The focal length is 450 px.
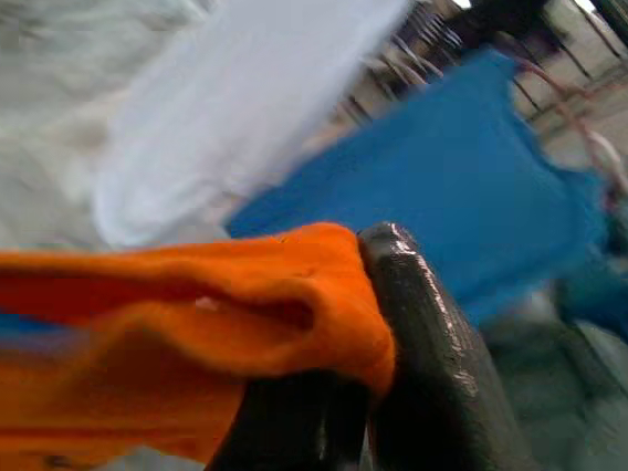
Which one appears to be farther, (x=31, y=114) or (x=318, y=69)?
(x=31, y=114)

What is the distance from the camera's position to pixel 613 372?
83.1 centimetres

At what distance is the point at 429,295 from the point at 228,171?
616 millimetres

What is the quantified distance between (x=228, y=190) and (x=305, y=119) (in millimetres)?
166

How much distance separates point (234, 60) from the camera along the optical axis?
2.255 ft

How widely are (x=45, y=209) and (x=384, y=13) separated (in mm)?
692

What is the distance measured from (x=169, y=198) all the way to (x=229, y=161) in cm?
15.3

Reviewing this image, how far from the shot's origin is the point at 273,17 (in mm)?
655

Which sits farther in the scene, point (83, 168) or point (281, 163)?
point (83, 168)

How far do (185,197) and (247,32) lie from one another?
28.1 cm

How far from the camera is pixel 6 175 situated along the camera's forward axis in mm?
800

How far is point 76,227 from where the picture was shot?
0.83 m

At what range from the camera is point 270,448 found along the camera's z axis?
0.07m

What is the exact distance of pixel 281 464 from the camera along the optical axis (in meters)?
0.06

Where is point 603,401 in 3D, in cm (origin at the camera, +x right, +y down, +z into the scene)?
(50.9, 29.2, 80.6)

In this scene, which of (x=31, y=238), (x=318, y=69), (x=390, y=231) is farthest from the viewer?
(x=31, y=238)

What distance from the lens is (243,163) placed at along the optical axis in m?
0.64

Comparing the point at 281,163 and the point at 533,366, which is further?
the point at 533,366

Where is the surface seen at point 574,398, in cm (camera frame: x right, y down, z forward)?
(48.9, 30.6, 85.8)

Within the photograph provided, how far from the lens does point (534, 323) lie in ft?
3.15

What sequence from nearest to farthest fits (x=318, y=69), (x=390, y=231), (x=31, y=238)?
1. (x=390, y=231)
2. (x=318, y=69)
3. (x=31, y=238)

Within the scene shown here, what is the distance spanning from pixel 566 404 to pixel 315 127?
28.21 inches

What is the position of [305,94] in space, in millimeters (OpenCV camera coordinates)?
(-11, -184, 575)
